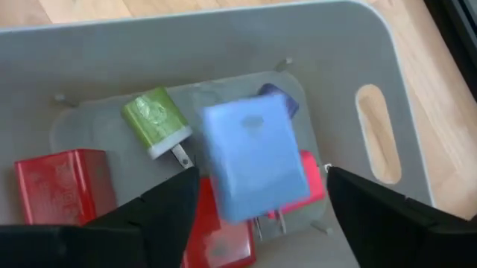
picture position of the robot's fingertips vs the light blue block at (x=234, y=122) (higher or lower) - lower
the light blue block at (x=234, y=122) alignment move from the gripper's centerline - 0.5 inches left / 0.8 inches up
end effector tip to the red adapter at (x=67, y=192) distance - 3.7 inches
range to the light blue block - 4.5 inches
